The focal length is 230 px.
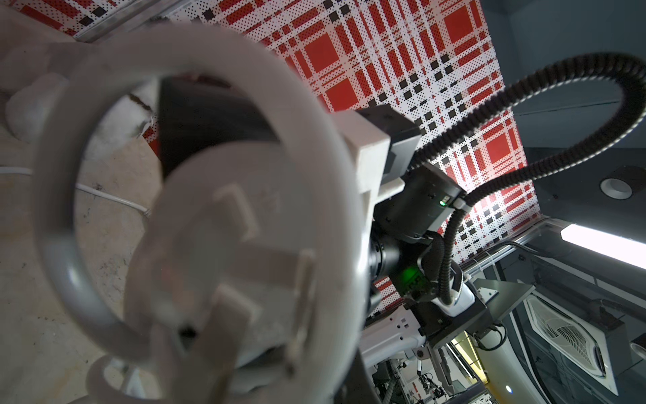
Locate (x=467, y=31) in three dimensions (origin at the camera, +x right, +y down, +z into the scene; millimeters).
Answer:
(397, -444, 636)

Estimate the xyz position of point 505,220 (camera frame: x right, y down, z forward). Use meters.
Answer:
(0.605, 0.065, 0.764)

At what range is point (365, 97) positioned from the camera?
638mm

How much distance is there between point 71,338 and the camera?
239 mm

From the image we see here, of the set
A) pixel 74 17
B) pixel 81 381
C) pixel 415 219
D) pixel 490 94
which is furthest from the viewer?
pixel 490 94

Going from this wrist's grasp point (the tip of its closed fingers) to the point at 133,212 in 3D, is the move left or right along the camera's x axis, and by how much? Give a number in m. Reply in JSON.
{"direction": "left", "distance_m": 0.336}

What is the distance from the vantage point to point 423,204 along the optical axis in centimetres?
19.1

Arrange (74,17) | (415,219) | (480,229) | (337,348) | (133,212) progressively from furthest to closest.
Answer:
1. (480,229)
2. (74,17)
3. (133,212)
4. (415,219)
5. (337,348)

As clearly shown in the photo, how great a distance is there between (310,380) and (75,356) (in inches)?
13.25

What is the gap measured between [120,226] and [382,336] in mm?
480

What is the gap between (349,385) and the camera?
0.202ft

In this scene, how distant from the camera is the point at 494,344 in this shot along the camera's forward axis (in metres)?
0.573

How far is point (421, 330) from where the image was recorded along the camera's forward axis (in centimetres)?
42.1

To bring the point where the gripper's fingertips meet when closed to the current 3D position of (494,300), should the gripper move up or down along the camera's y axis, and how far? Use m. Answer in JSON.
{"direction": "down", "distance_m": 0.235}

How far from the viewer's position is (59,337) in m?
0.232

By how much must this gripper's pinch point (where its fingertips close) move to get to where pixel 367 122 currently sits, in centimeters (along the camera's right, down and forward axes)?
(2.0, -8.5, 1.3)

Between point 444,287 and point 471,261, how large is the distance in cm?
66.3

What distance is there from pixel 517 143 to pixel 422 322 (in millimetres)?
644

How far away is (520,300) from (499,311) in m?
0.062

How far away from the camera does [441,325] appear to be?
0.412m

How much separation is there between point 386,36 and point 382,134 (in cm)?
65.4

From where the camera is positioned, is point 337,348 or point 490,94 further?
point 490,94

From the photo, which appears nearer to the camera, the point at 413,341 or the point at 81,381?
the point at 81,381

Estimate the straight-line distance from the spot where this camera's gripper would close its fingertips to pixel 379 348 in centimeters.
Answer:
39.6

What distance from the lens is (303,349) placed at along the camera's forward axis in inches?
2.06

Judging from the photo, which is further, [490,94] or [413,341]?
[490,94]

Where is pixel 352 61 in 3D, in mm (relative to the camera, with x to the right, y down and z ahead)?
(71, -351, 616)
